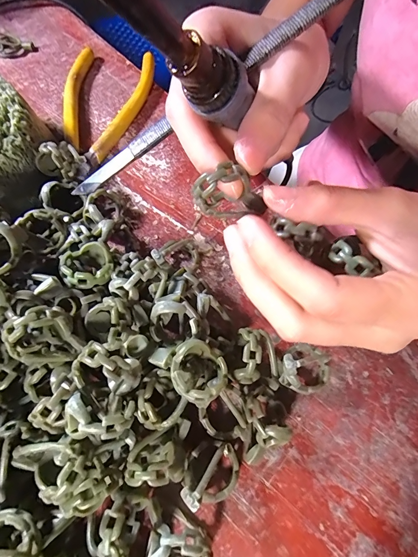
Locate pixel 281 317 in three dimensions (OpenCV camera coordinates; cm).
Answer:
(2.8, 1.5, 12.6)

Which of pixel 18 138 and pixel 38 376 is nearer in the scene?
pixel 38 376

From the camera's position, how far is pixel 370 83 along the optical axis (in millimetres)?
221

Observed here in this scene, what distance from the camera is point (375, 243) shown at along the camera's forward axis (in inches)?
5.28

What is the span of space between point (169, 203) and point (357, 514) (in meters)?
0.19

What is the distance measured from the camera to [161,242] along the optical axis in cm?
19.6

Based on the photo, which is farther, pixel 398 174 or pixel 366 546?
pixel 398 174

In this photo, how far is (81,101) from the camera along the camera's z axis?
24.2 cm

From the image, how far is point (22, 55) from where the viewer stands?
0.26 m

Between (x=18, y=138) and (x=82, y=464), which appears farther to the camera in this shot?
(x=18, y=138)

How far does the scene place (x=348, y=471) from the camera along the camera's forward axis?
0.15 meters

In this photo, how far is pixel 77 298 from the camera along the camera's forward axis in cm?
14.6

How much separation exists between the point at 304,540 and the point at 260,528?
1.9cm

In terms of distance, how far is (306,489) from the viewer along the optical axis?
5.76 inches

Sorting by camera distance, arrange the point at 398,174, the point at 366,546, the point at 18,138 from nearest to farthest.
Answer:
the point at 366,546, the point at 18,138, the point at 398,174

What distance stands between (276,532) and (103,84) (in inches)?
12.02

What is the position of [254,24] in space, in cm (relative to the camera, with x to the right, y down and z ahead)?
(2.0, -10.9, 13.8)

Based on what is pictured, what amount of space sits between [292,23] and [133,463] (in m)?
0.19

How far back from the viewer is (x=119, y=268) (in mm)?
161

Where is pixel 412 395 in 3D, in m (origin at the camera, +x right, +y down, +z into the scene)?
(0.102, 0.059, 0.162)

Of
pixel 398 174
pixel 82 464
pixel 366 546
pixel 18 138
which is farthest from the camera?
pixel 398 174

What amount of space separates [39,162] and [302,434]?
0.21 metres

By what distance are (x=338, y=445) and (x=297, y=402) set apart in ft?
0.09
